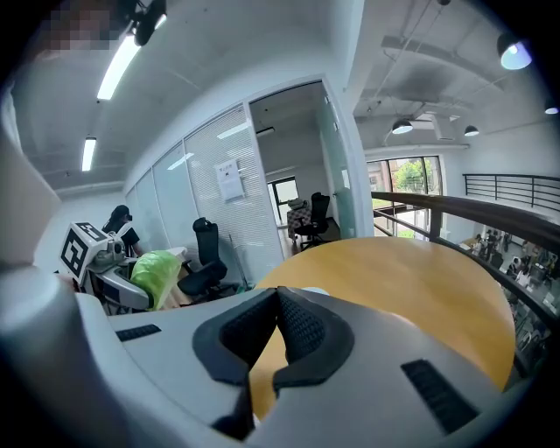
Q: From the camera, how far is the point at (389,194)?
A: Looks like 0.97m.
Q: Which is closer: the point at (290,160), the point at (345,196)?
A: The point at (345,196), by the look of it.
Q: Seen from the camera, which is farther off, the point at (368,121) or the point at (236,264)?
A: Looks like the point at (368,121).
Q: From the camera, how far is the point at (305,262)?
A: Around 0.71m.
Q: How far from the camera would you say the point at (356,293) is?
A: The point at (356,293) sits about 0.38m away.
